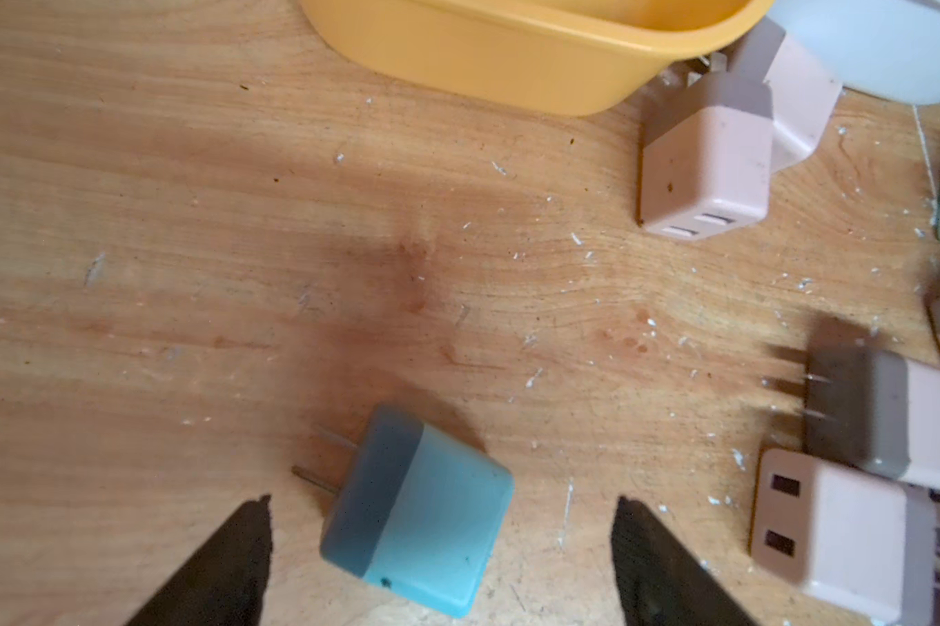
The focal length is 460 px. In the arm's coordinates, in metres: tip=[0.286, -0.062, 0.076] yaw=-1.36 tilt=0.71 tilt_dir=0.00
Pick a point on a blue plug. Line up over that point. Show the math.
Blue plug: pixel (416, 519)
Spot straight below the gripper: (415, 484)
Error right in the picture ≈ 0.000 m
Error up in the picture ≈ -0.008 m
Picture right, in the arm's axes = (cos(yaw), sin(yaw)) = (cos(-1.36), sin(-1.36)) = (0.209, -0.978)
Picture up, in the arm's axes = (-sin(yaw), cos(yaw)) = (0.978, 0.209)
Move = error right * picture right + error up * picture up = 0.000 * (0.209, -0.978) + (-0.008) * (0.978, 0.209) = (-0.008, -0.002) m
New position = tip + move = (0.286, -0.062) + (-0.008, -0.002) = (0.278, -0.064) m
Distance to move = sqrt((-0.008)^2 + (-0.002)^2) = 0.008 m
Lined up before the move (within 0.02 m)? 0.008 < 0.02, so yes
